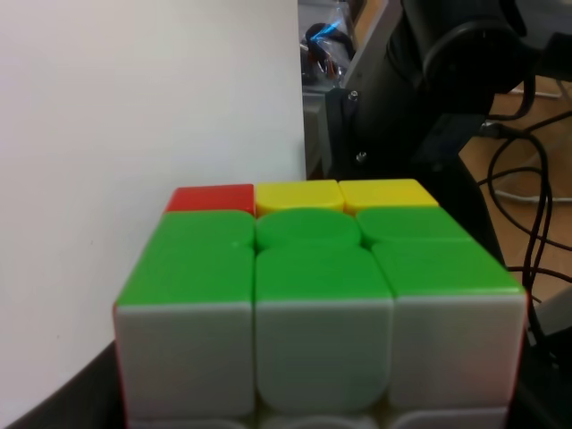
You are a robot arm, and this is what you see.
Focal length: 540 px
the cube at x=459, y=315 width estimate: 1.8 centimeters.
